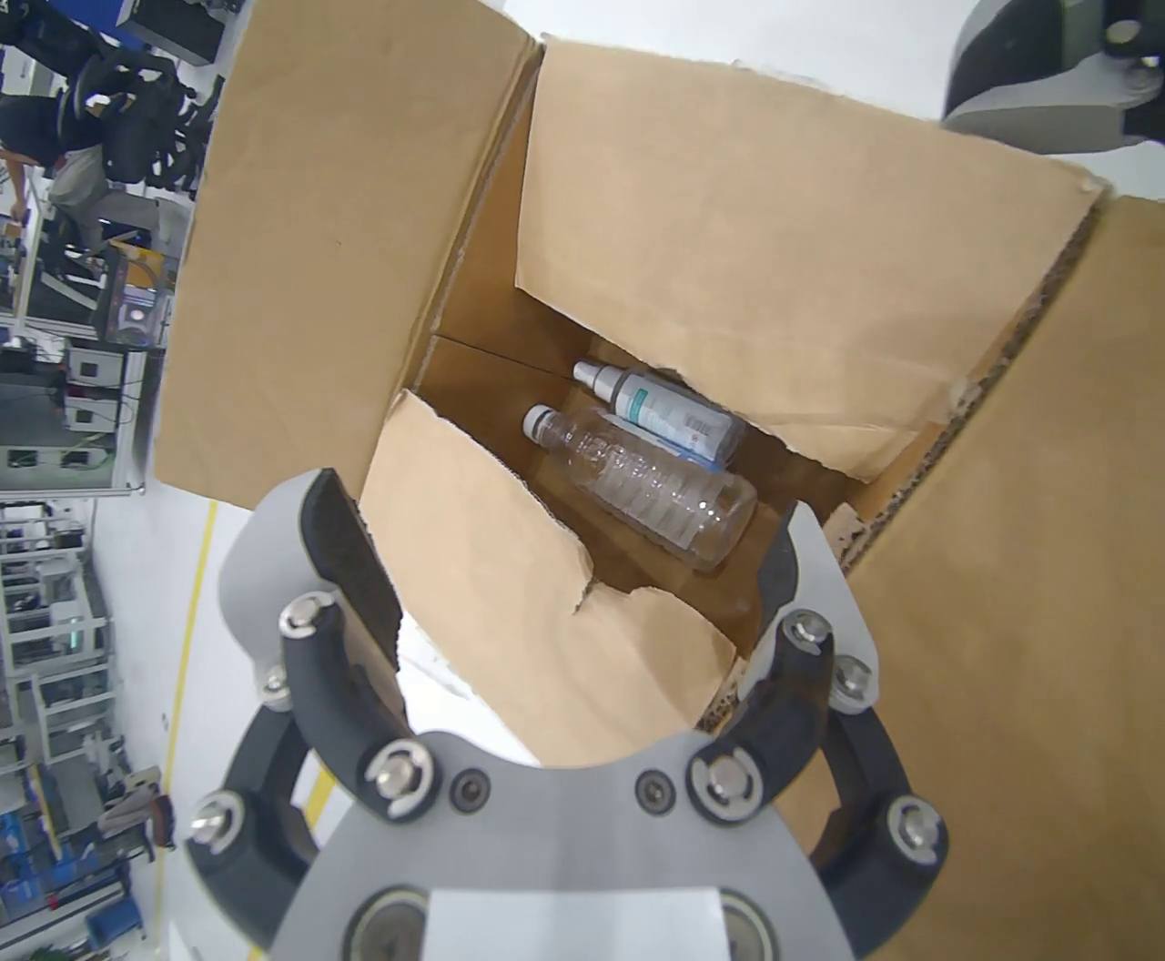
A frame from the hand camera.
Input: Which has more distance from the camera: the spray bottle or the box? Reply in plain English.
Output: The spray bottle is deeper.
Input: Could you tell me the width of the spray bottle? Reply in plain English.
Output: I'd say 1.6 inches.
